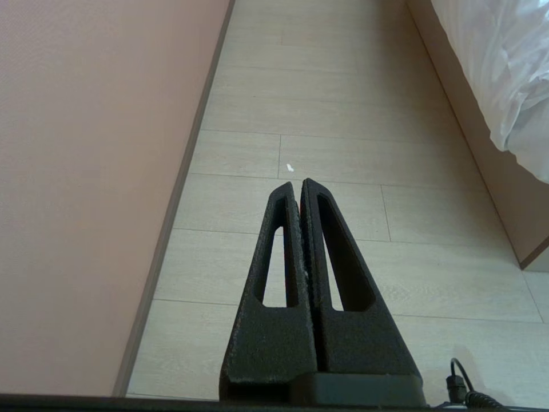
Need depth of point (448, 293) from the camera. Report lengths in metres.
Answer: roughly 0.855 metres
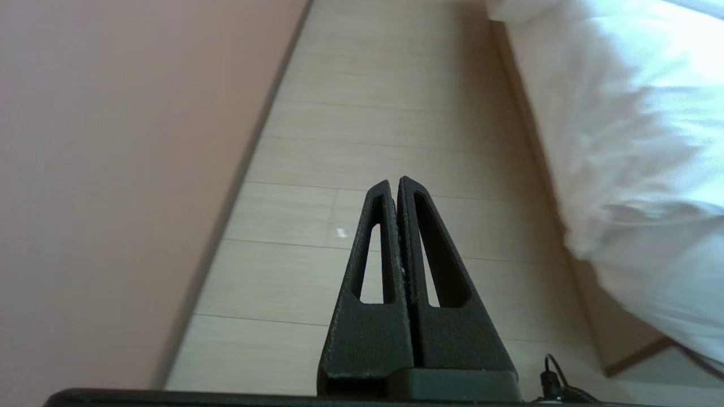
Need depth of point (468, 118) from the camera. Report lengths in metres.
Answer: roughly 1.229 metres
